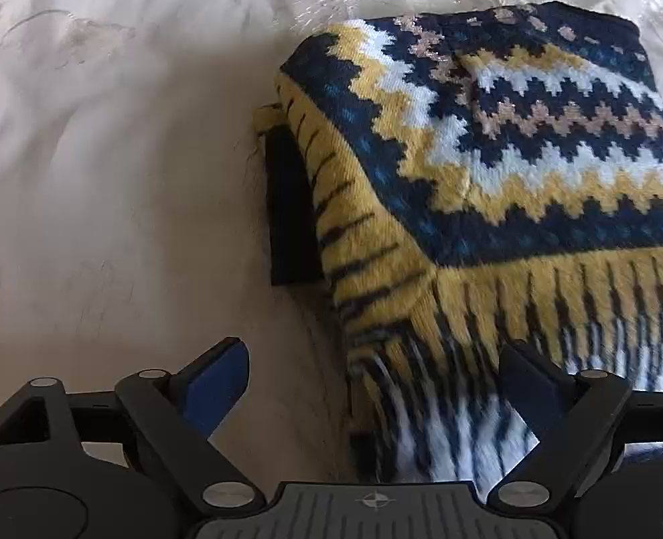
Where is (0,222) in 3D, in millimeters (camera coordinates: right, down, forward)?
(-141, -17, 176)

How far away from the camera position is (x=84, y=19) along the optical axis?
0.216 meters

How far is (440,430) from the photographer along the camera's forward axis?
0.137 meters

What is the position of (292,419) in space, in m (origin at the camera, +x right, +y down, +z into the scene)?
(-0.014, 0.051, 0.165)

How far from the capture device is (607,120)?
188 millimetres

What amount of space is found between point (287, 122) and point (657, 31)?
290 mm

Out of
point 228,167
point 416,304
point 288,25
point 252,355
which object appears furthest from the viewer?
point 288,25

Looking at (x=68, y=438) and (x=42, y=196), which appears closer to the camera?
(x=68, y=438)

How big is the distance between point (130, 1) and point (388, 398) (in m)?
0.235

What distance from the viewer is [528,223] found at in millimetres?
166

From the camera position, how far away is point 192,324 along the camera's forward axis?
17.2 centimetres

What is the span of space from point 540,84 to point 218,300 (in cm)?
15.9

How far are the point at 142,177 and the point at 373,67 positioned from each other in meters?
0.102

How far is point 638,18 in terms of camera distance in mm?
277

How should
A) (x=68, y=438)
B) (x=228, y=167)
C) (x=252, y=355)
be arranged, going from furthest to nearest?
(x=228, y=167)
(x=252, y=355)
(x=68, y=438)

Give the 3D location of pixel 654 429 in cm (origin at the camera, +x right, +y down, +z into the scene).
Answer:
(6.3, 3.3, 8.0)

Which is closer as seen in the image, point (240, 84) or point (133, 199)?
point (133, 199)

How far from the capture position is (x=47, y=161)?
188 millimetres

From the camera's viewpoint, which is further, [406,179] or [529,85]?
[529,85]

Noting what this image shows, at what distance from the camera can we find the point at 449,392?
140 mm

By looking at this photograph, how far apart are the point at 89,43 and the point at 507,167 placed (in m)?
0.208

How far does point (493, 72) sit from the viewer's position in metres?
0.188

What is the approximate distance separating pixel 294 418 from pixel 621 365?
117 mm
